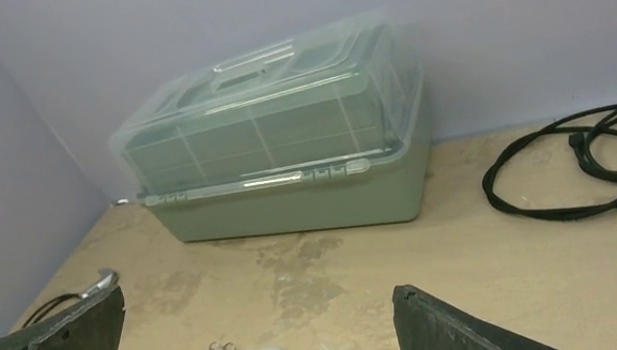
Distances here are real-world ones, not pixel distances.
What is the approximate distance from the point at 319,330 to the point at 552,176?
1.055ft

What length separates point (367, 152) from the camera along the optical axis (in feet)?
1.730

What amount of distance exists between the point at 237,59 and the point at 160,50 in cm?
15.4

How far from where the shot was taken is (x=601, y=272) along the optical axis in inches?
17.31

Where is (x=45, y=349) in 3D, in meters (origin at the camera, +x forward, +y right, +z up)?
(0.087, -0.053, -0.035)

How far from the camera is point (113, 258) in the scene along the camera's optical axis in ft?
2.654

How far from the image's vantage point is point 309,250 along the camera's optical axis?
2.030 ft

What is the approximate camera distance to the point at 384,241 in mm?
580

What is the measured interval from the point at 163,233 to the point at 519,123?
0.593 meters

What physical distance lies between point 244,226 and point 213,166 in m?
0.113

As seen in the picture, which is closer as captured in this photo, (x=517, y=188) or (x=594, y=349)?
(x=594, y=349)

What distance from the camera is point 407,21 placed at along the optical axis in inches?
25.21

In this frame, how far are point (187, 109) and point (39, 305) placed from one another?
493 millimetres

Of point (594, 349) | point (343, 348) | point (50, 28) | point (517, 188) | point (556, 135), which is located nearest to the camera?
point (594, 349)

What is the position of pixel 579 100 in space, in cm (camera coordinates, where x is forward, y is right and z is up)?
(64.7, 35.2, 9.6)

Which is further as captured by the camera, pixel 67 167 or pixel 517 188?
pixel 67 167

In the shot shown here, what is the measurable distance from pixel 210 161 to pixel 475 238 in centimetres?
33.4

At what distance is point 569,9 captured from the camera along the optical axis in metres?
0.588

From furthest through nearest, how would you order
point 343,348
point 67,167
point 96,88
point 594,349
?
point 67,167 > point 96,88 > point 343,348 > point 594,349

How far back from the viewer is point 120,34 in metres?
0.764

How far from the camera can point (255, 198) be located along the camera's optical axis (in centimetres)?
61.5

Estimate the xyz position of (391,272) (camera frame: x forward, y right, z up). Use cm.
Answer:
(53.5, 9.4, -11.1)

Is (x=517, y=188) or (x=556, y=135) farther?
(x=556, y=135)
